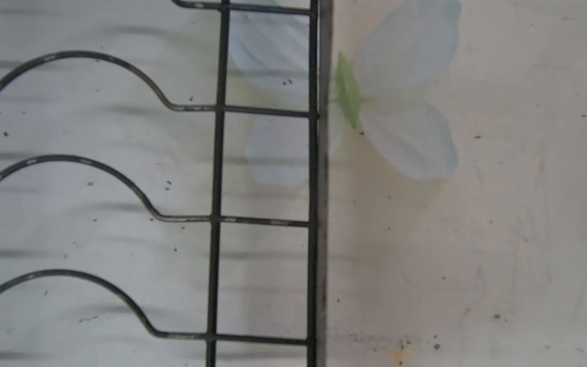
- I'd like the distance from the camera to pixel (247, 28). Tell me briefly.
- About 15.2cm from the camera.
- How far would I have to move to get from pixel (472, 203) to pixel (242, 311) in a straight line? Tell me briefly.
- About 10.3cm, straight-line.
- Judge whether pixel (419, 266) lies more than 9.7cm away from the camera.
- yes
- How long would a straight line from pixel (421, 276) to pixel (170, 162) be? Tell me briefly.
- Looks like 11.1cm.
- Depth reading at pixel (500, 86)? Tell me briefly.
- Close to 14.3cm.
